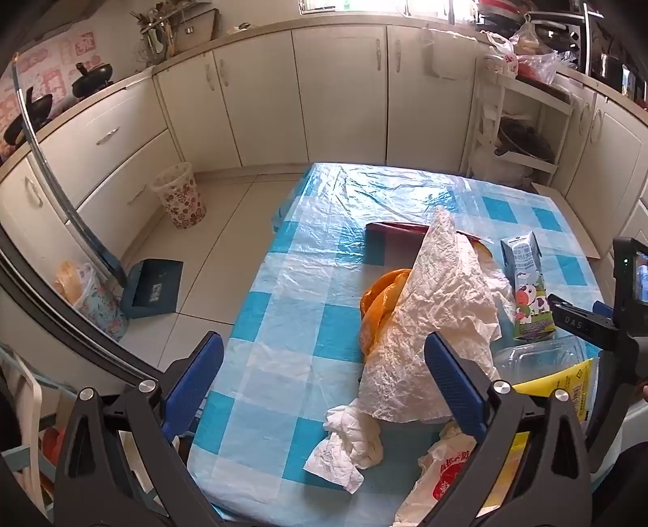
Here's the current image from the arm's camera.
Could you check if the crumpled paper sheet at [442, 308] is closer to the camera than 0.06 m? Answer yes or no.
no

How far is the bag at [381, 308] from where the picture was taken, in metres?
Approximately 0.180 m.

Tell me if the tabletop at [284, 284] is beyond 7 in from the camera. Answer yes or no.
yes

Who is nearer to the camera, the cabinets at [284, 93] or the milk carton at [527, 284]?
The milk carton is nearer.

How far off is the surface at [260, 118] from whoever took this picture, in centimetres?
It's about 99.2 cm away.

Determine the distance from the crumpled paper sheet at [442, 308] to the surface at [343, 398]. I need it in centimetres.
Straight line: 10.6 cm.

